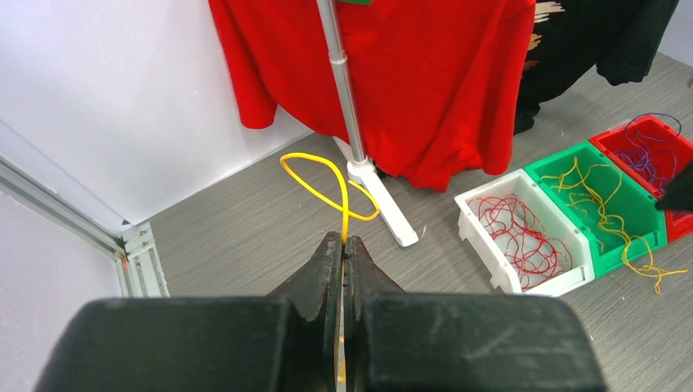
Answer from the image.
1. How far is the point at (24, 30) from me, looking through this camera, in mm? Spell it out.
four hundred thirty-six millimetres
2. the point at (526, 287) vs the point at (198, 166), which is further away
the point at (198, 166)
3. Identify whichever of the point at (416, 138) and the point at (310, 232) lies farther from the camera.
the point at (310, 232)
